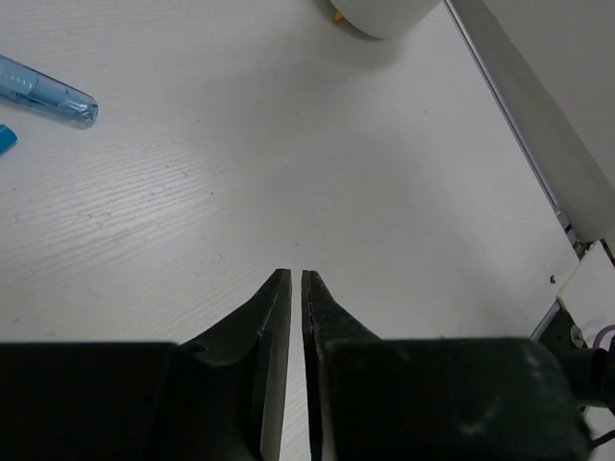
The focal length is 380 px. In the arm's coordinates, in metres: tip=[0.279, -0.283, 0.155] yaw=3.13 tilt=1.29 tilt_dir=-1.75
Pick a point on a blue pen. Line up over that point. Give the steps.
Blue pen: at (24, 85)
Going straight down, the gripper lands at: (202, 320)
Offset right in the picture ≈ -0.132 m
Offset up in the picture ≈ 0.135 m
Picture right, in the arm's axes = (cos(yaw), sin(yaw)) = (cos(3.13), sin(3.13)) = (-1.000, 0.012)
Picture up, in the arm's axes = (-sin(yaw), cos(yaw)) = (-0.012, -1.000)
Move = offset right * picture right + offset up * picture up = -0.132 * (-1.000, 0.012) + 0.135 * (-0.012, -1.000) = (0.130, -0.137) m
Target = tip + move = (0.279, -0.283) + (0.130, -0.137) = (0.409, -0.420) m
Length of the move = sqrt(0.130^2 + (-0.137)^2) = 0.189 m
Lined up already (within 0.02 m)? 0.189 >= 0.02, so no
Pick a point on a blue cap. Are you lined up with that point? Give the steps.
Blue cap: at (7, 136)
Going straight down, the gripper lands at: (202, 320)
Offset right in the picture ≈ -0.134 m
Offset up in the picture ≈ 0.101 m
Picture right, in the arm's axes = (cos(yaw), sin(yaw)) = (cos(3.13), sin(3.13)) = (-1.000, 0.012)
Picture up, in the arm's axes = (-sin(yaw), cos(yaw)) = (-0.012, -1.000)
Move = offset right * picture right + offset up * picture up = -0.134 * (-1.000, 0.012) + 0.101 * (-0.012, -1.000) = (0.133, -0.103) m
Target = tip + move = (0.279, -0.283) + (0.133, -0.103) = (0.412, -0.386) m
Length of the move = sqrt(0.133^2 + (-0.103)^2) = 0.168 m
Lined up (within 0.02 m)? 0.168 >= 0.02, so no
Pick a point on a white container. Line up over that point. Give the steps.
White container: at (381, 18)
Going straight down, the gripper lands at: (202, 320)
Offset right in the picture ≈ 0.145 m
Offset up in the picture ≈ 0.322 m
Picture right, in the arm's axes = (cos(yaw), sin(yaw)) = (cos(3.13), sin(3.13)) = (-1.000, 0.012)
Picture up, in the arm's axes = (-sin(yaw), cos(yaw)) = (-0.012, -1.000)
Move = offset right * picture right + offset up * picture up = 0.145 * (-1.000, 0.012) + 0.322 * (-0.012, -1.000) = (-0.149, -0.320) m
Target = tip + move = (0.279, -0.283) + (-0.149, -0.320) = (0.130, -0.603) m
Length of the move = sqrt((-0.149)^2 + (-0.320)^2) = 0.353 m
Lined up already (within 0.02 m)? 0.353 >= 0.02, so no
